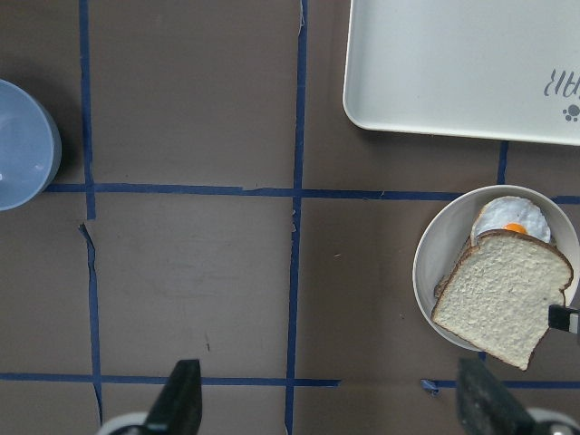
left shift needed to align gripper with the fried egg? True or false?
false

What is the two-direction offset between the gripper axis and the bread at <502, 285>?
right by 22.1 cm, down by 5.3 cm

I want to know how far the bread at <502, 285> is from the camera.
47.2 cm

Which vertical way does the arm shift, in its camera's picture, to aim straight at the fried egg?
up

